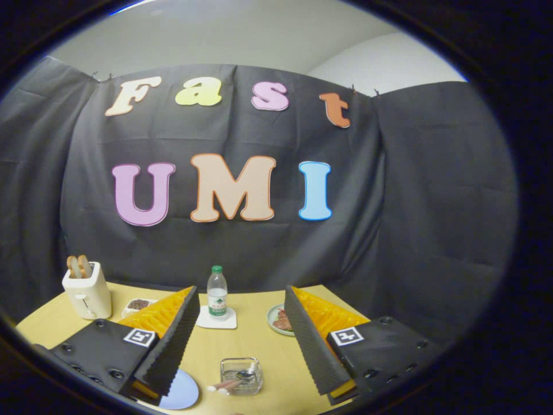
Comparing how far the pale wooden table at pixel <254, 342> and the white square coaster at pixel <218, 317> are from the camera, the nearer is the pale wooden table.
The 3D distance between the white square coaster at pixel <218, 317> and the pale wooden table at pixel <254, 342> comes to 14.6 cm.
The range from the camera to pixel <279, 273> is 79.1 cm.
